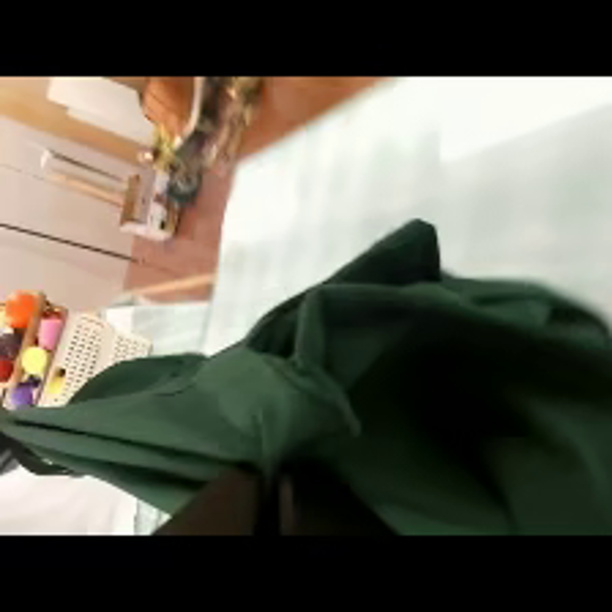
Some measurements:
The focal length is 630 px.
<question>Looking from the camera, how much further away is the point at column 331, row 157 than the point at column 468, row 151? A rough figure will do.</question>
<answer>8 in</answer>
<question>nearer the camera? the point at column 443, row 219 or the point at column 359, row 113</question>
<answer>The point at column 443, row 219</answer>
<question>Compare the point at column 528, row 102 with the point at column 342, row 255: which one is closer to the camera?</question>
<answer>The point at column 528, row 102</answer>
